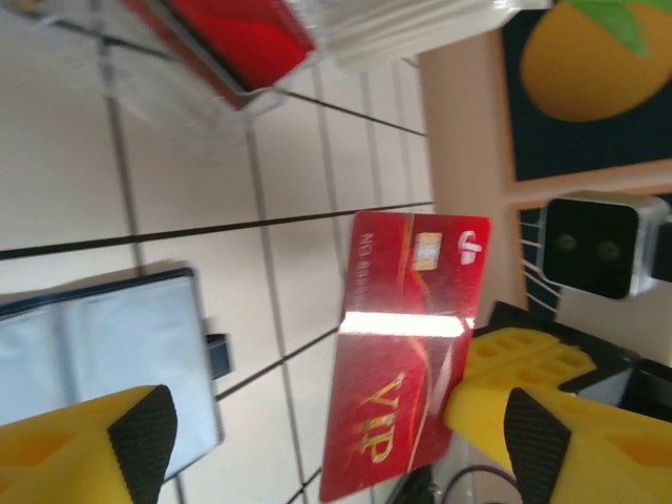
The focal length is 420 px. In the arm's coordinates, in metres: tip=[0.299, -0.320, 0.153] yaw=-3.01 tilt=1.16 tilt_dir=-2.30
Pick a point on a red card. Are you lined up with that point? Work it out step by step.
Red card: pixel (404, 345)
Spot straight below the gripper: (45, 374)
Error right in the image ≈ 0.032 m
Error up in the image ≈ 0.012 m
Image right, in the arm's axes = (cos(yaw), sin(yaw)) = (cos(-3.01), sin(-3.01)) = (-0.991, -0.131)
Image up, in the arm's axes = (-sin(yaw), cos(yaw)) = (0.131, -0.991)
Move = error right × image right + error up × image up = 0.032 × (-0.991, -0.131) + 0.012 × (0.131, -0.991) = (-0.030, -0.016) m
Target = tip + move = (0.299, -0.320) + (-0.030, -0.016) = (0.269, -0.336) m
Distance to move = √((-0.030)² + (-0.016)²) = 0.034 m
Lined up (within 0.02 m)? 0.034 ≥ 0.02, so no
